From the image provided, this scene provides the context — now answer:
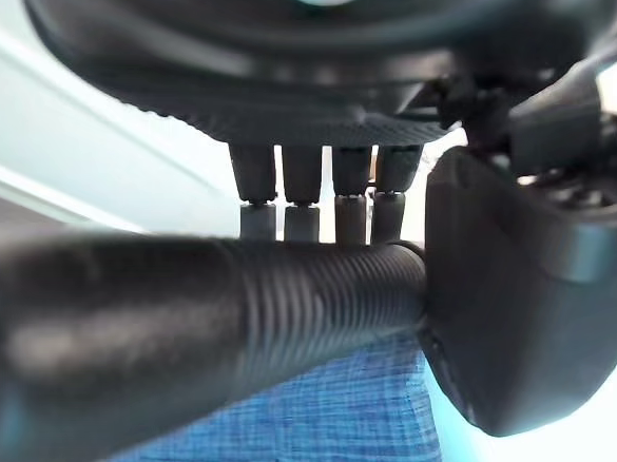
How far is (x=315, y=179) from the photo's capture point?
0.408 ft

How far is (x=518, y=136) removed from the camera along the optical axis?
5.0 cm

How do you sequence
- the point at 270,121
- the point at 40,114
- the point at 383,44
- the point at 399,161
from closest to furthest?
the point at 383,44 → the point at 270,121 → the point at 399,161 → the point at 40,114

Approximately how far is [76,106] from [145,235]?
203 mm

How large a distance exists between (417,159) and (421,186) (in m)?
0.02

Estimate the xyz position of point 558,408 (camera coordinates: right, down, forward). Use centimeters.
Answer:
(5.3, 3.8, 6.4)

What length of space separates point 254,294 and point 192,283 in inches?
0.44

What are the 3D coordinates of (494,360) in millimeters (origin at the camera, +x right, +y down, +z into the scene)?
(38, 26, 61)

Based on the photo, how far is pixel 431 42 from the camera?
44mm

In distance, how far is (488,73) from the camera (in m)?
0.05

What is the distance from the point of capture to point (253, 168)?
11.9 centimetres

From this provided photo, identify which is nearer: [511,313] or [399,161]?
[511,313]

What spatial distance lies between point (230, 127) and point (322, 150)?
0.165ft

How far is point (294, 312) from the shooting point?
0.06 meters

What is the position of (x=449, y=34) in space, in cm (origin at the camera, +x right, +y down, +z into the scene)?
(1.9, -2.6, 4.3)

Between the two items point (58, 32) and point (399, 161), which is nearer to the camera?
point (58, 32)

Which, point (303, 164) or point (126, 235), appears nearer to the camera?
point (126, 235)

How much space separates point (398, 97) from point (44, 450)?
68 millimetres

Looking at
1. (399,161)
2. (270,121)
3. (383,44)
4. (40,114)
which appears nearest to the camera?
(383,44)

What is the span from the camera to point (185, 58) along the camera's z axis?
49mm

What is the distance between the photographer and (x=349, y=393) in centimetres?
11.4

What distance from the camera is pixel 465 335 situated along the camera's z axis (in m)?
0.07

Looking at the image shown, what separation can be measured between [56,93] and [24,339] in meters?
0.21
